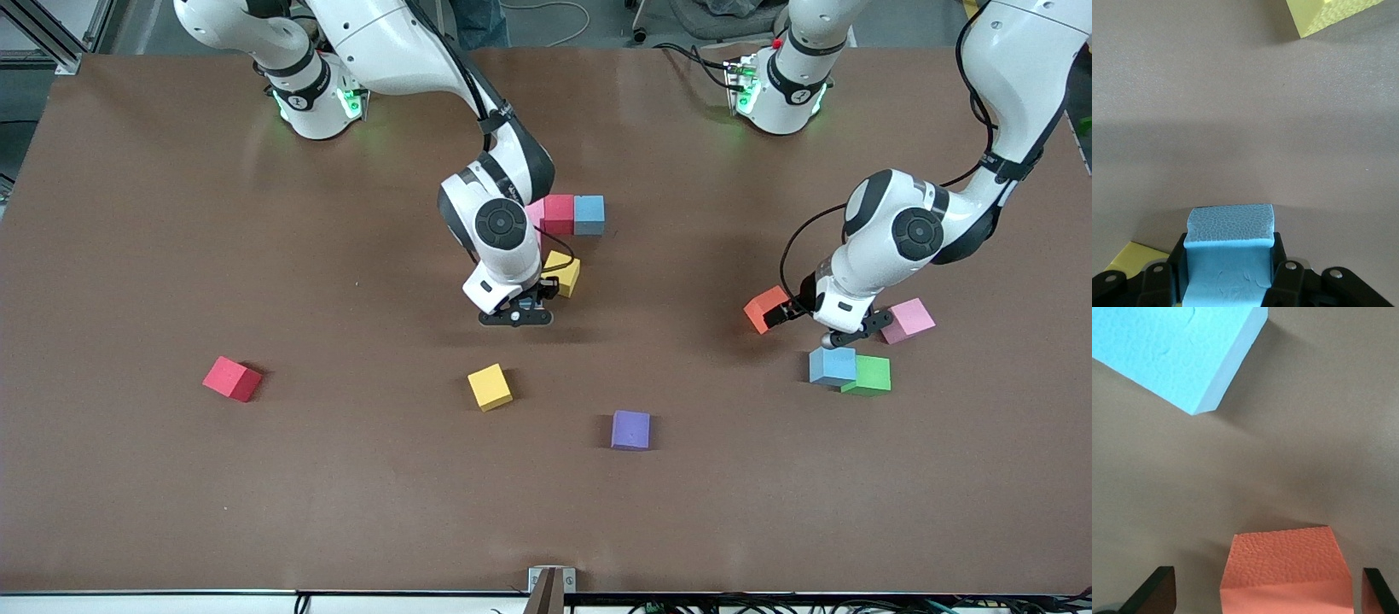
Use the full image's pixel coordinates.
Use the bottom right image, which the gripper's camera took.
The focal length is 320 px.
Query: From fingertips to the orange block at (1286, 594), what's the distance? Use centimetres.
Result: It measures 2.4 centimetres.
